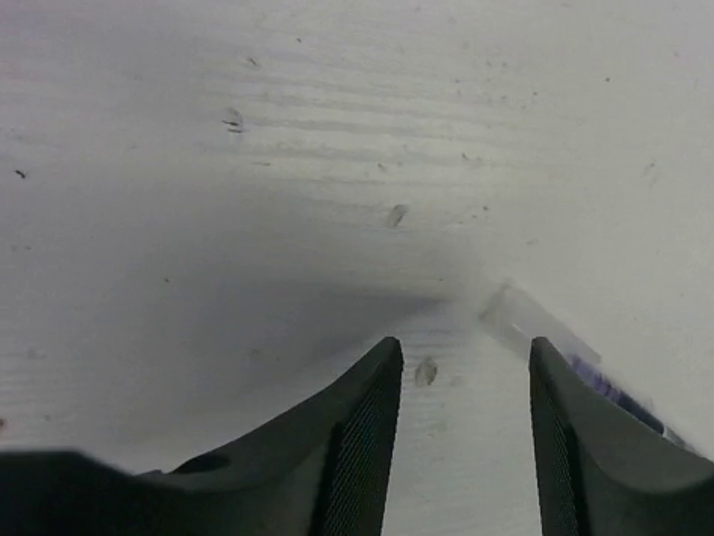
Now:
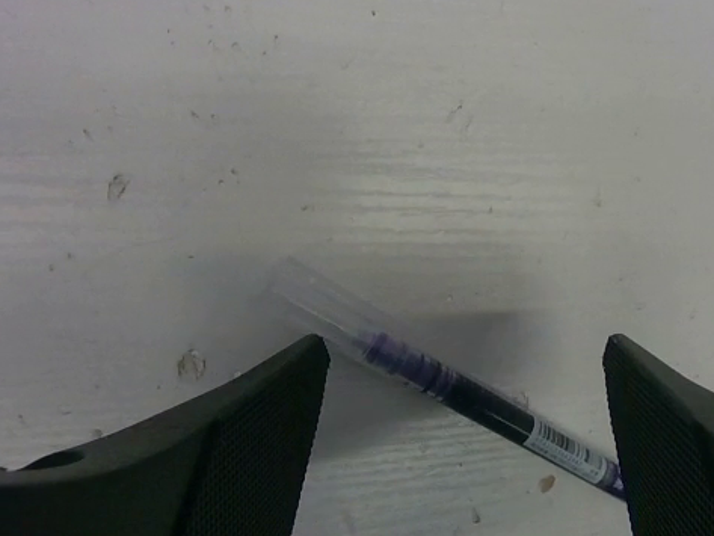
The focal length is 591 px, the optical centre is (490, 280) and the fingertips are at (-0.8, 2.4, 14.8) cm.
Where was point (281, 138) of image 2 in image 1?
[524, 182]
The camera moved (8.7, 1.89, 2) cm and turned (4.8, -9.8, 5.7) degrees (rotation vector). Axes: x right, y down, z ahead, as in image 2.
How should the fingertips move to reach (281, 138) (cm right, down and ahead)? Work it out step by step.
In image 1: (524, 182)
Lens distortion: small
Without the rotation = (524, 182) rotated by (-4.8, 9.8, -5.7) degrees = (619, 223)
Disparity in x = 619 - 281 = 338 px
Pixels from centre = 619 - 490 = 129 px
Depth = (focal length * move right - pixels from centre * move ahead) / disparity = (591 * 8.7 - 129 * 2) / 338 = (5141.7 - 258) / 338 = 4883.7 / 338 = 14.4 cm
Right of the camera = (x - centre x) * depth / focal length = (281 - 490) * 14.4 / 591 = -5.1 cm
Down from the camera = (y - centre y) * depth / focal length = (138 - 280) * 14.4 / 591 = -3.5 cm
From the fingertips = (right, down, depth) - fingertips = (-5.1, -3.5, 14.4) - (-0.8, 2.4, 14.8) = (-4.3, -5.9, -0.4) cm
Would the fingertips close on that exact spot? no
